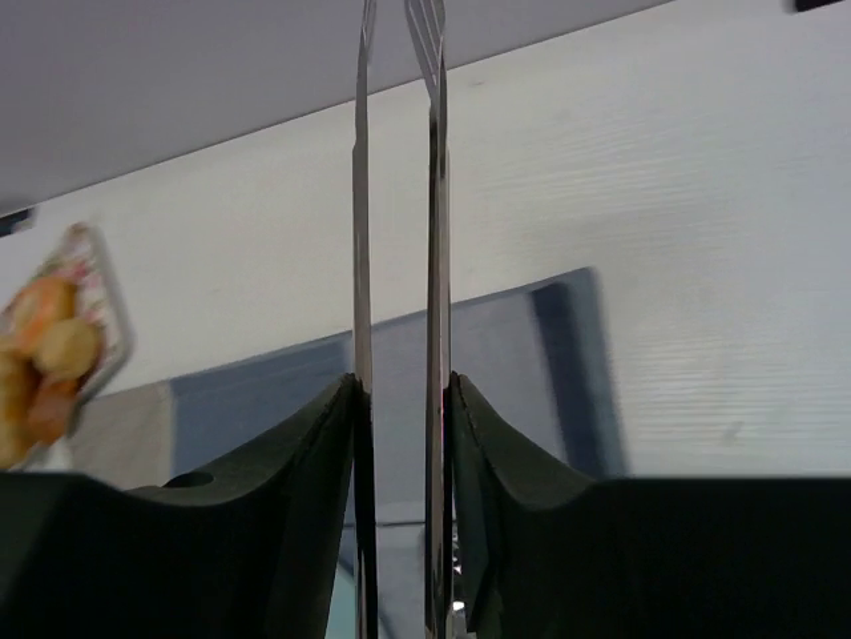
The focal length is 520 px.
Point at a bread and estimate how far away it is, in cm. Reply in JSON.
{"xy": [69, 349], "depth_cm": 53.8}
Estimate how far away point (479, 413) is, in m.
0.110
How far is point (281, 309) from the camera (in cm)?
45.9
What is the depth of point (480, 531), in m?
0.073
